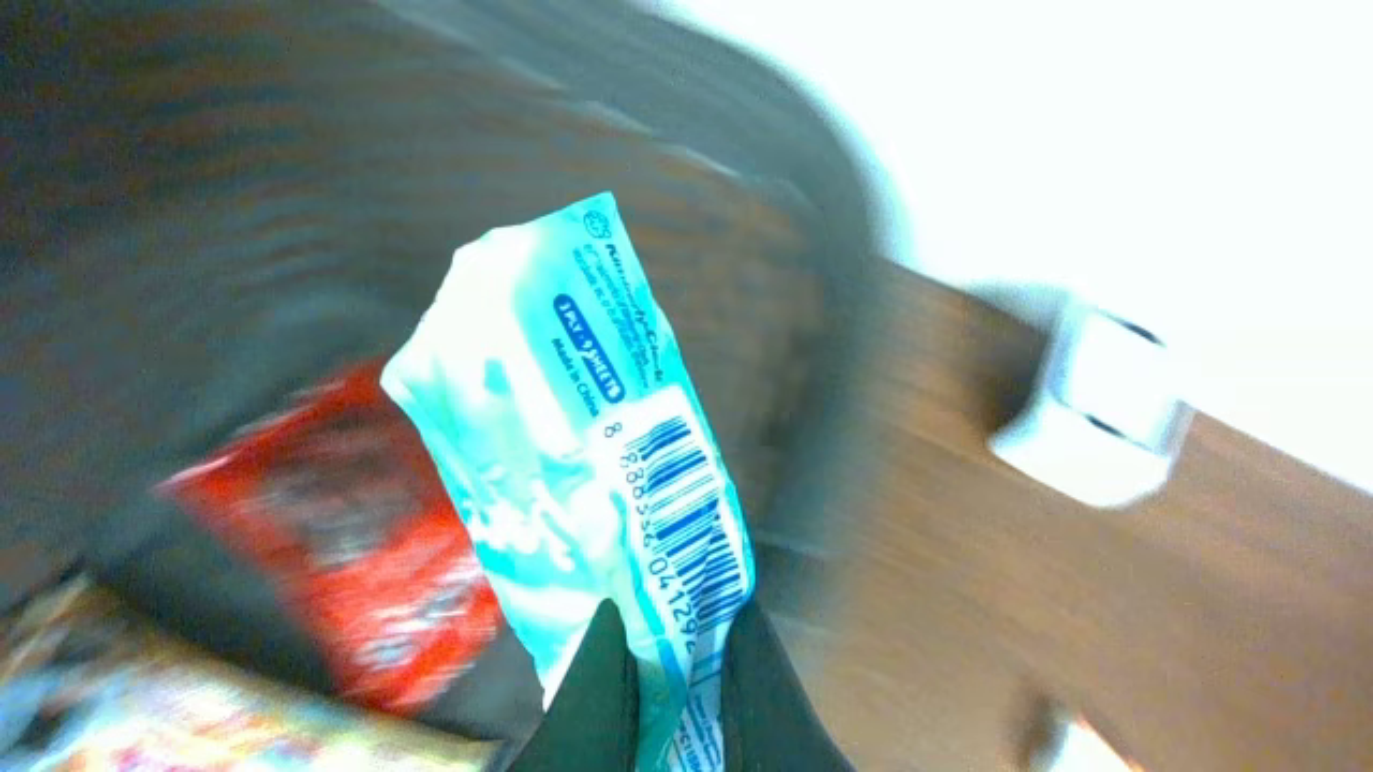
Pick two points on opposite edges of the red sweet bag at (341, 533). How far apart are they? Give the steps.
True size ≈ 17.9 cm
Edge pixels: (268, 419), (440, 689)
Size in pixels = √((440 - 268)² + (689 - 419)²) = 320 px
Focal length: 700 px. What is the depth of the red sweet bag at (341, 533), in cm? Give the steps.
Depth = focal length · true size / size in pixels = 700 · 17.9 / 320 = 39.2 cm
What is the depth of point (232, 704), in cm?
33.3
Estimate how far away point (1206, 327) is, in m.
0.548
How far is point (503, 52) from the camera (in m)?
0.546
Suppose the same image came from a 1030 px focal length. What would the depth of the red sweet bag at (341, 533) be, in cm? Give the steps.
Depth = focal length · true size / size in pixels = 1030 · 17.9 / 320 = 57.6 cm
